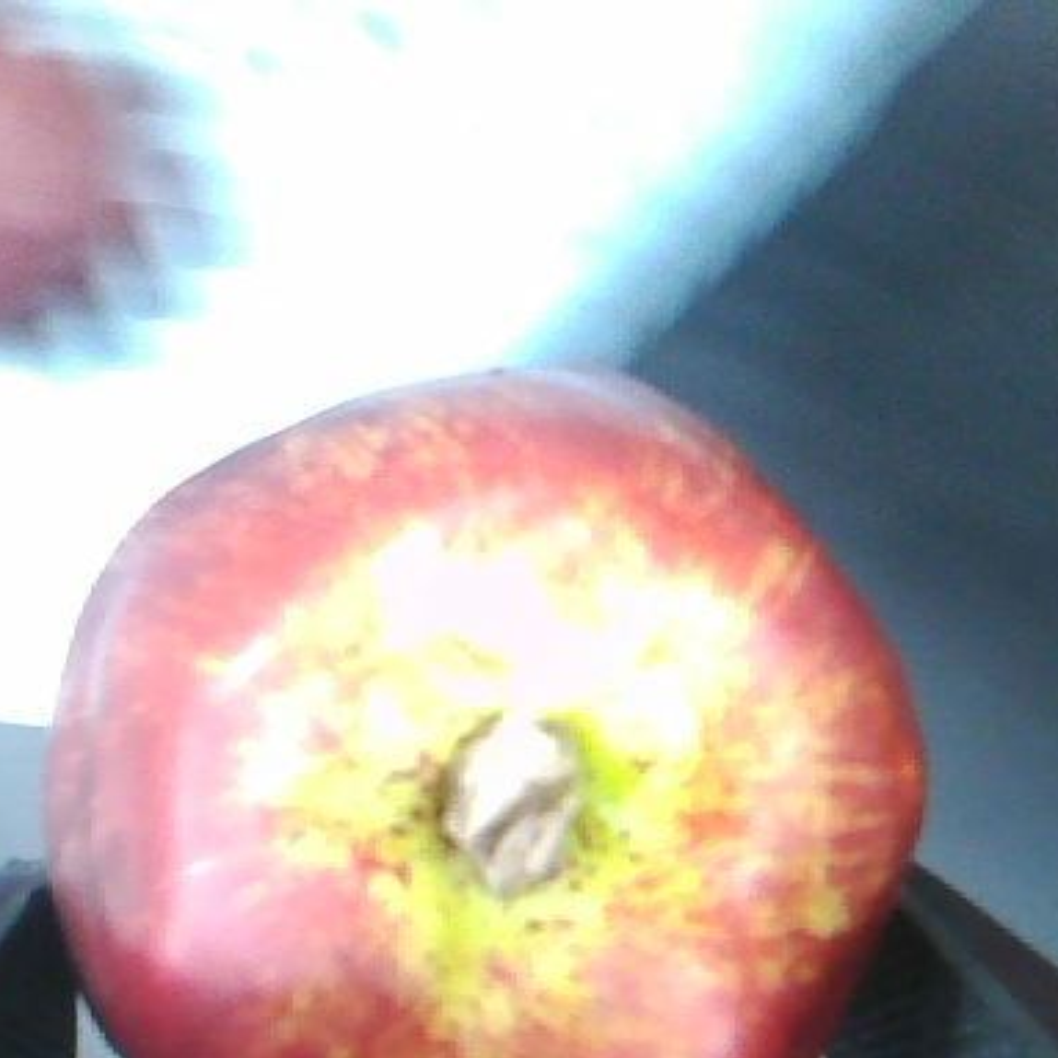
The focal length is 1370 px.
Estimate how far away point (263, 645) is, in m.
0.100
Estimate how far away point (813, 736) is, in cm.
10.2
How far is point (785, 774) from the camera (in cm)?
10.1
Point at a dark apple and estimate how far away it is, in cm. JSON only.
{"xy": [487, 772], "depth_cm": 9.8}
